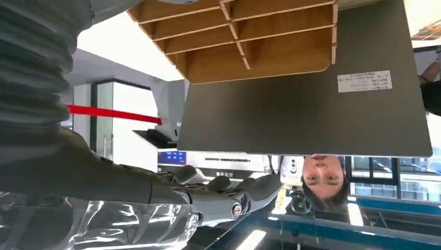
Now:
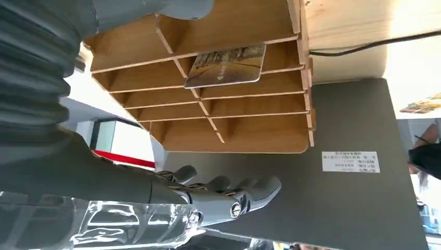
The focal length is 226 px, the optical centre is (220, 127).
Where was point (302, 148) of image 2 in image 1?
[324, 66]
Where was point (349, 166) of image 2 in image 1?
[363, 86]
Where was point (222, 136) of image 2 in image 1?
[248, 62]
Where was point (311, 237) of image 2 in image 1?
[328, 148]
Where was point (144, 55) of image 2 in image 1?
out of view
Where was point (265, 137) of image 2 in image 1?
[288, 59]
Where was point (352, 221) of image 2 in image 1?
[365, 131]
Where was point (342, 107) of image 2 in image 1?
[358, 32]
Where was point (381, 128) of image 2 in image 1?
[395, 49]
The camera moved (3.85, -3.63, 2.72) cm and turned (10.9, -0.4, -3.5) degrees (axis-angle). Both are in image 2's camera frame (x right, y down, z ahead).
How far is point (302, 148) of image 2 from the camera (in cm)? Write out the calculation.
Match in image 1: (324, 66)
Lens distortion: small
Corrected for the turn = (324, 66) rotated by (-10.9, 0.4, 3.5) degrees = (325, 116)
Parallax in y = 116 − 148 = -32 px
Pixels from centre = 116 − 127 = -11 px
Depth = (focal length × move down − pixels from centre × move ahead) ÷ parallax = (226 × (-3.63) − (-11) × 2.72) ÷ (-32) = (-820.38 − (-29.92)) ÷ (-32) = -790.46 ÷ (-32) = 24.7 cm
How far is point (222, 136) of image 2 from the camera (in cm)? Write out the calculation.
Match in image 1: (248, 62)
Lens distortion: small
Corrected for the turn = (248, 62) rotated by (-10.9, 0.4, 3.5) degrees = (251, 108)
Parallax in x = 251 − 222 = 29 px
Pixels from centre = 251 − 220 = 31 px
Depth = (focal length × move right − pixels from centre × move ahead) ÷ parallax = (226 × 3.85 − 31 × 2.72) ÷ 29 = (870.1 − 84.32) ÷ 29 = 785.78 ÷ 29 = 27.1 cm
